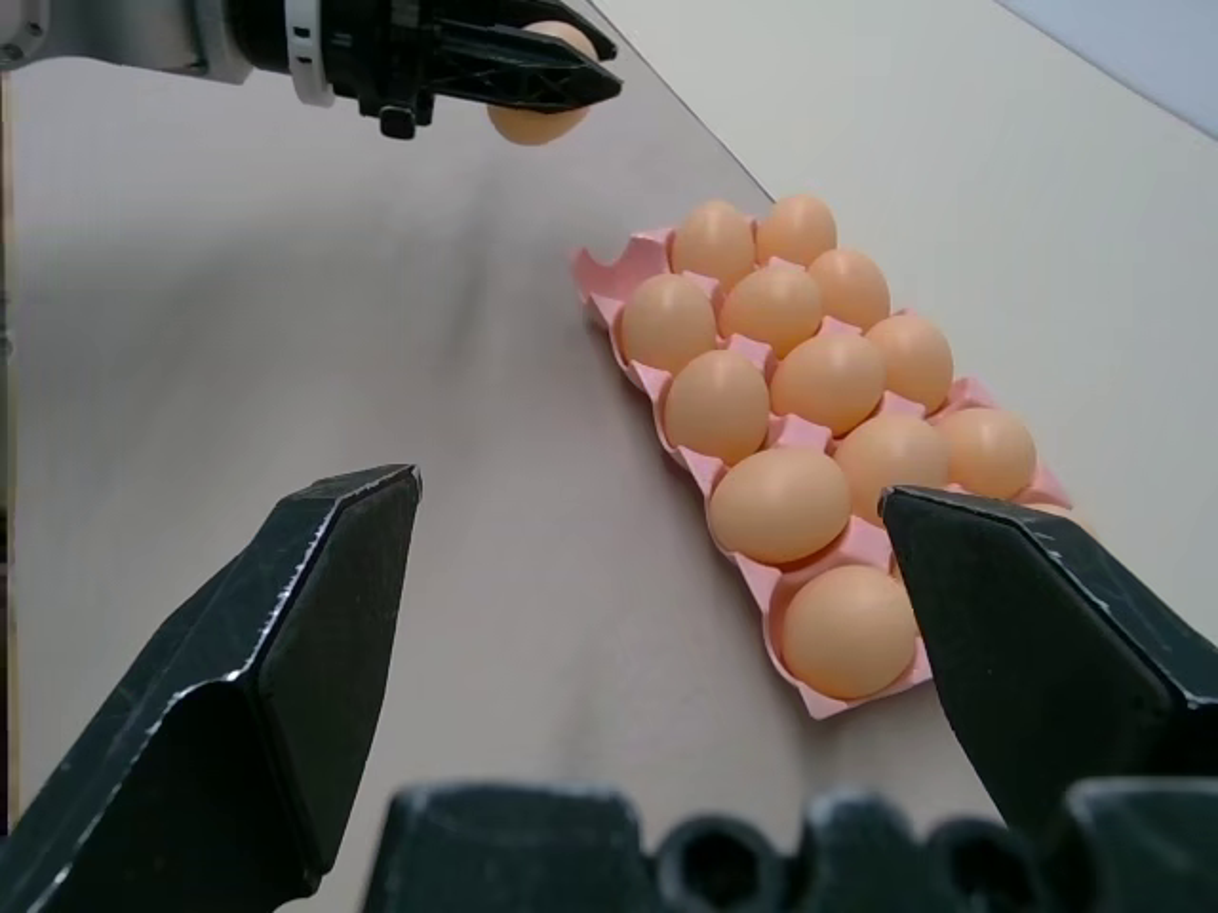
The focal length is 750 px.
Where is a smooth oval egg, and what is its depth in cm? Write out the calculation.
Location: (847, 626)
Edge pixels: (848, 565), (848, 699)
Apparent span = 699 − 565 = 134 px
Physical span ≈ 4.0 cm
Depth = focal length × physical span / apparent span = 750 × 4.0 / 134 = 22.4 cm
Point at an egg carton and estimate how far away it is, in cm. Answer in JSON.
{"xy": [606, 284], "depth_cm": 35.7}
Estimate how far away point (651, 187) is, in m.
0.44
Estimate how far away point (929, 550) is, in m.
0.09
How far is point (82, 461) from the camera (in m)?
0.28
